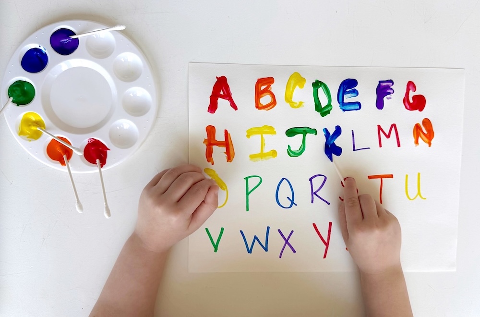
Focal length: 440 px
Query: How far off is the white paper sheet at pixel [313, 161] from the cotton swab at pixel [93, 32]?
Result: distance from the cotton swab at pixel [93, 32] to the white paper sheet at pixel [313, 161] is roughly 260 millimeters
Query: What is the true 3D distance from the point at [6, 41] to the point at [95, 237]?
Result: The actual distance between the point at [6, 41] and the point at [95, 237] is close to 224 millimeters.
Query: Please give distance of the point at [179, 35] from the point at [286, 256].
Result: The real-world distance between the point at [179, 35] and the point at [286, 256] is approximately 258 millimeters.
Query: Please report the distance between the lens and the white paper sheet at pixel [313, 161].
Result: The white paper sheet at pixel [313, 161] has a depth from the camera of 467 millimeters.
